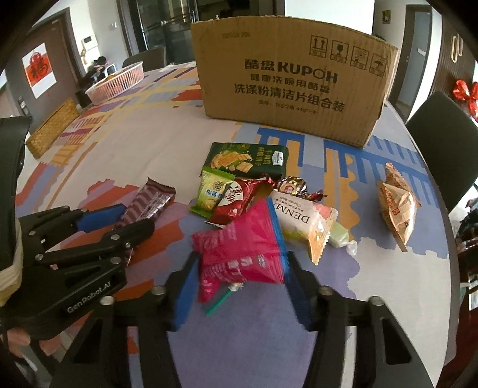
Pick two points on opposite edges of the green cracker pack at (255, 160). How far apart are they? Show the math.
True size ≈ 8.6 cm
Endpoints: (206, 158), (286, 162)
Size in pixels = sqrt((286 - 206)^2 + (162 - 158)^2) = 80 px
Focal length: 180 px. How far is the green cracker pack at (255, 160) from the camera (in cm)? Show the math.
Distance = focal length * true size / size in pixels = 180 * 8.6 / 80 = 19.4 cm
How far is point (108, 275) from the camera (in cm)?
7.3
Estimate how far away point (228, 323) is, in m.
0.111
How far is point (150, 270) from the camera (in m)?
0.135
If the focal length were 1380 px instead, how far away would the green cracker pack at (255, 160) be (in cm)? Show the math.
Distance = focal length * true size / size in pixels = 1380 * 8.6 / 80 = 148.3 cm
